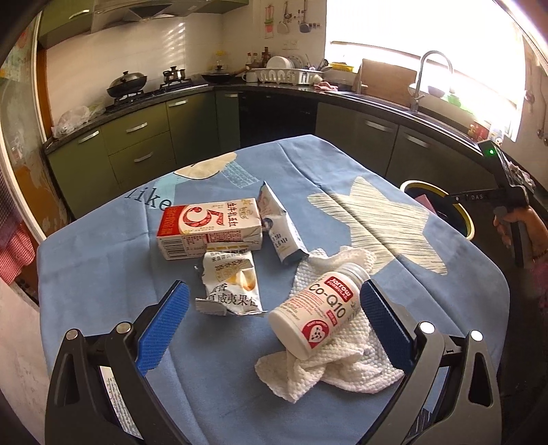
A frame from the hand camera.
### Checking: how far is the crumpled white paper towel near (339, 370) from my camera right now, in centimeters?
13.3 centimeters

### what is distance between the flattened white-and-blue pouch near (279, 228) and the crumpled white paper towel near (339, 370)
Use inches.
6.2 inches

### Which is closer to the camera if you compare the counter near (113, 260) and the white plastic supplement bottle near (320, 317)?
the white plastic supplement bottle

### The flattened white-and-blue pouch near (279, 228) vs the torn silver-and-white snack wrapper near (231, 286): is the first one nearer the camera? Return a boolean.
false

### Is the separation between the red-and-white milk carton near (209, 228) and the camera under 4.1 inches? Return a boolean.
false

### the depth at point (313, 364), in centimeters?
13.1 centimeters

